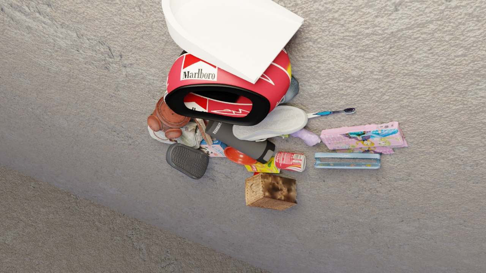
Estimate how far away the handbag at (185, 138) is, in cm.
130.1
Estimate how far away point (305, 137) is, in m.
1.10
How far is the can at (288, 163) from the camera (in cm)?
125.4
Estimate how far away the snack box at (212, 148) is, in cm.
137.4
